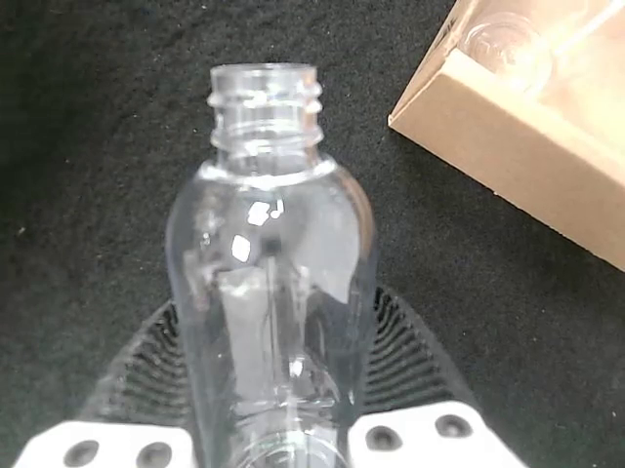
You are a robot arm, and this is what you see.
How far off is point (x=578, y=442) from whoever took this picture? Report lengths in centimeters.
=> Around 17.9 centimeters.
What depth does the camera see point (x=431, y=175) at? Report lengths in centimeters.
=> That's 17.9 centimeters.
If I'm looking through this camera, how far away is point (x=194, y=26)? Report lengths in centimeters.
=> I'd estimate 16.9 centimeters.
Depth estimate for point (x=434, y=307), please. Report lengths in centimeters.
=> Looks like 17.7 centimeters.
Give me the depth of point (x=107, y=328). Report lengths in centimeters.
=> The camera is 16.0 centimeters from point (x=107, y=328).
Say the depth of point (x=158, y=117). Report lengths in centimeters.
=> That's 16.5 centimeters.
